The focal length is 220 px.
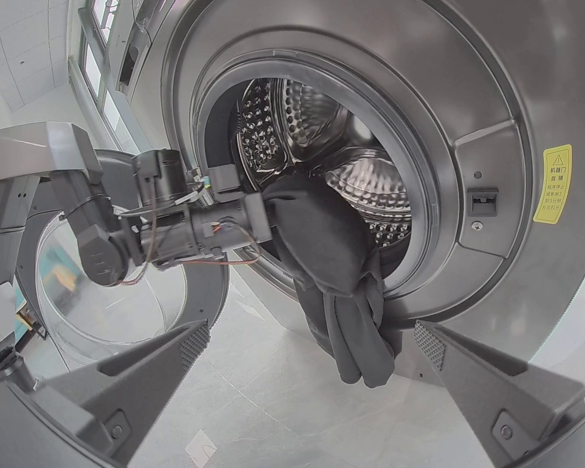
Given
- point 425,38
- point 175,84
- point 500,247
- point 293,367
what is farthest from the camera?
point 293,367

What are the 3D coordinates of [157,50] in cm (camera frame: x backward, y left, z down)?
(-18.5, 16.5, -21.0)

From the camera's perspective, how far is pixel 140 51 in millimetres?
197

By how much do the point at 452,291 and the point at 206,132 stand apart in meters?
0.34

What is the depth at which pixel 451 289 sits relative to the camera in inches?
7.56

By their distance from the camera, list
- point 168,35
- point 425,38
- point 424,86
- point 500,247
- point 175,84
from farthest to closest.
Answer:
point 175,84 > point 168,35 > point 500,247 > point 424,86 > point 425,38

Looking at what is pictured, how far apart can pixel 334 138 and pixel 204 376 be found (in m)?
0.70

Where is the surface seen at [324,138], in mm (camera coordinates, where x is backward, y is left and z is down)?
(-486, -75, -224)

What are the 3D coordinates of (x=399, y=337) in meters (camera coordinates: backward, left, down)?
(-0.288, -0.151, 0.153)

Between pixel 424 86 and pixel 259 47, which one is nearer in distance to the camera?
pixel 424 86

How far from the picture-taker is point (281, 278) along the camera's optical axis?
0.42 m

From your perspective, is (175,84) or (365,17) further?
(175,84)

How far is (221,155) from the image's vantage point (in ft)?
1.05

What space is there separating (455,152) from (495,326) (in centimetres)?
18.7

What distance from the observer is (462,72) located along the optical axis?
0.08 meters

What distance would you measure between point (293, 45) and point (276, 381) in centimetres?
59.8

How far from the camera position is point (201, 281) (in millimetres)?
420

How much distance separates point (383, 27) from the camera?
8.8 cm

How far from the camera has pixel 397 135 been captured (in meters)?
0.13

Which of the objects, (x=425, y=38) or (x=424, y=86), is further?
(x=424, y=86)

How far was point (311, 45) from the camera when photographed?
0.394 feet

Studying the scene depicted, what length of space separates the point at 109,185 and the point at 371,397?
60.5 cm
